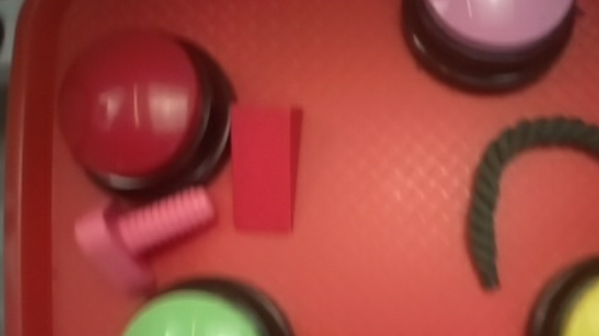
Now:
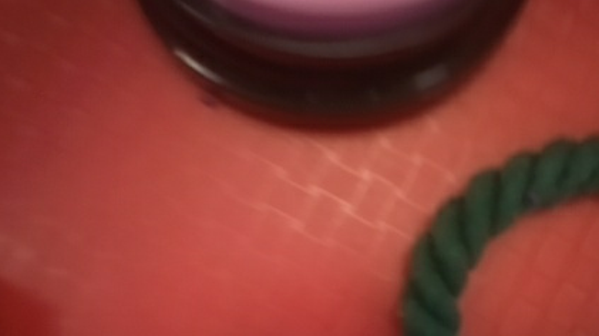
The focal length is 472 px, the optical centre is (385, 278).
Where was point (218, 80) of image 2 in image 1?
[426, 55]
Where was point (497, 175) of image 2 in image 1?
[529, 124]
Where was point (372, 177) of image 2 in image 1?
[476, 114]
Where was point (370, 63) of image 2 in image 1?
[489, 65]
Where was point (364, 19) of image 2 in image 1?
[492, 48]
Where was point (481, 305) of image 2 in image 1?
[509, 179]
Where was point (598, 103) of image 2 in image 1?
[584, 107]
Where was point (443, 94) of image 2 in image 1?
[515, 88]
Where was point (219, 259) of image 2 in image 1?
[405, 131]
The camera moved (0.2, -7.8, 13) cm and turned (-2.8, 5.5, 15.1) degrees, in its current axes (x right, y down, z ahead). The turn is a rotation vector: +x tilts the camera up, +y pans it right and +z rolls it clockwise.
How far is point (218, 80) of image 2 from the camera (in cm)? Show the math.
In image 1: (426, 55)
Lens distortion: small
Without the rotation = (426, 55) rotated by (2.8, -5.5, -15.1) degrees = (317, 29)
Parallax in x = 317 − 218 = 99 px
Pixels from centre = 317 − 385 = -68 px
Depth = (focal length × move right − pixels from centre × move ahead) ÷ parallax = (472 × 0.2 − (-68) × 13) ÷ 99 = (94.4 − (-884)) ÷ 99 = 978.4 ÷ 99 = 9.9 cm
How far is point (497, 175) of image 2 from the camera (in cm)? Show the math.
In image 1: (529, 124)
Lens distortion: small
Without the rotation = (529, 124) rotated by (2.8, -5.5, -15.1) degrees = (436, 75)
Parallax in y = 75 − 175 = -100 px
Pixels from centre = 75 − 278 = -203 px
Depth = (focal length × move down − pixels from centre × move ahead) ÷ parallax = (472 × (-7.8) − (-203) × 13) ÷ (-100) = (-3681.6 − (-2639)) ÷ (-100) = -1042.6 ÷ (-100) = 10.4 cm
